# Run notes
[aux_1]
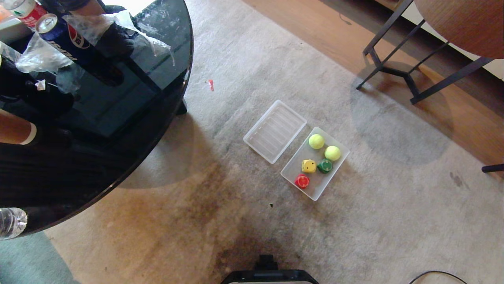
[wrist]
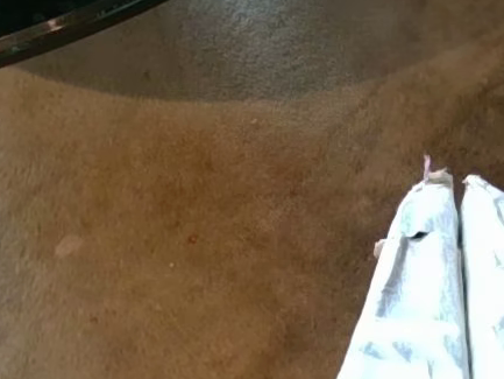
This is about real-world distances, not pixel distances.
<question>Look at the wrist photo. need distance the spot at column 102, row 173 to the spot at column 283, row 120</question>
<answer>179mm</answer>
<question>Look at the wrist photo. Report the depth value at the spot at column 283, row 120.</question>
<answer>730mm</answer>
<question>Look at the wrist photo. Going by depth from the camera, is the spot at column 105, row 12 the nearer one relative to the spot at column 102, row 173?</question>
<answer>yep</answer>
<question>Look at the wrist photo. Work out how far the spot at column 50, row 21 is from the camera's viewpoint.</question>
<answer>307mm</answer>
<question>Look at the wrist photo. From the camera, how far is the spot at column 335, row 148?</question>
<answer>717mm</answer>
